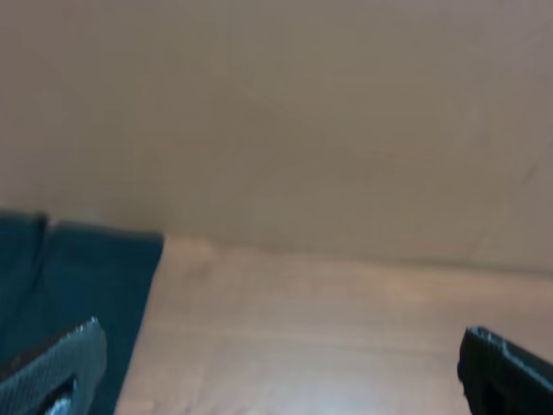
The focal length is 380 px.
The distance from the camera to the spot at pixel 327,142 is 47 centimetres.
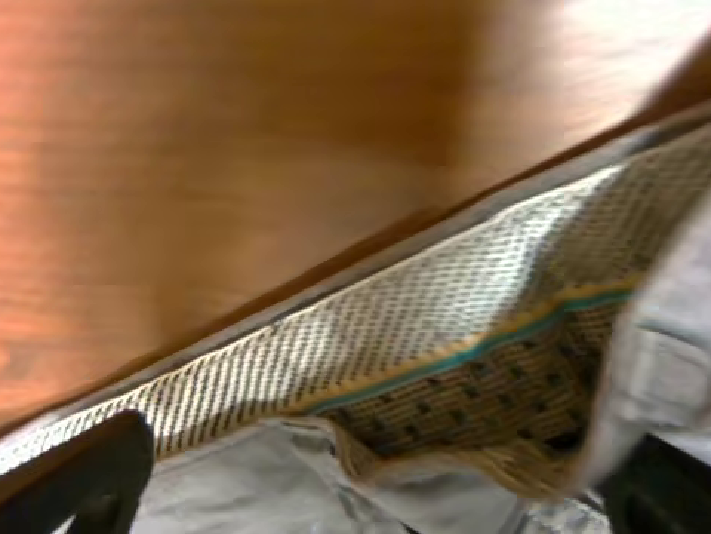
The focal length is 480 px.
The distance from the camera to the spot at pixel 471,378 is 9 centimetres.
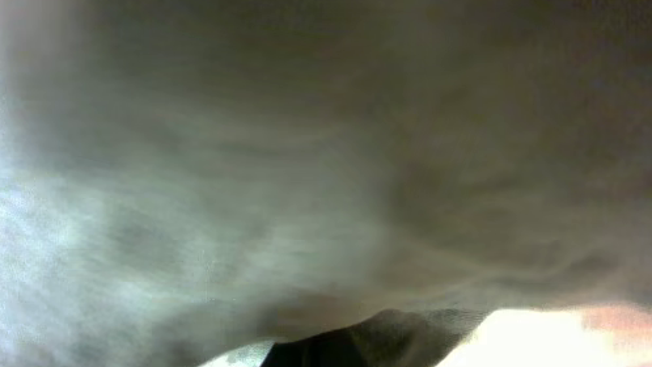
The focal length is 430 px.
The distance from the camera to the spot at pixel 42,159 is 10 centimetres.
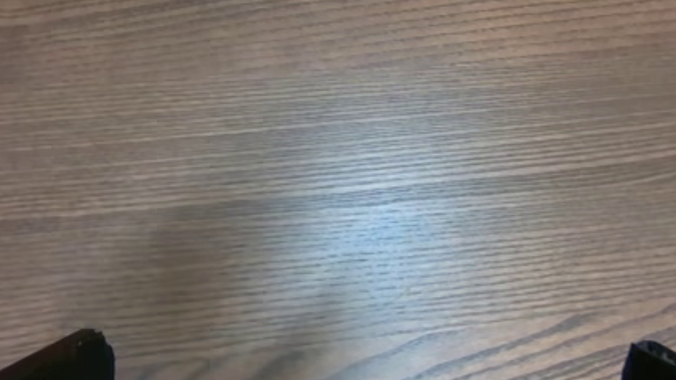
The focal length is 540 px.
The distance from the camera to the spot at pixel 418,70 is 36 centimetres.
